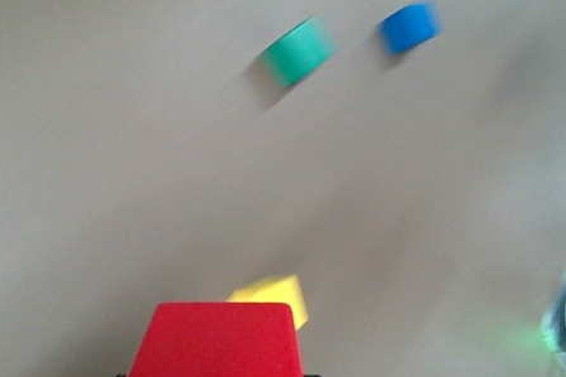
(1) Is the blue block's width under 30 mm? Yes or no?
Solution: No.
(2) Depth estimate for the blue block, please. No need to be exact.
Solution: 660 mm.
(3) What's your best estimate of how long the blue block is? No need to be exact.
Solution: 74 mm.
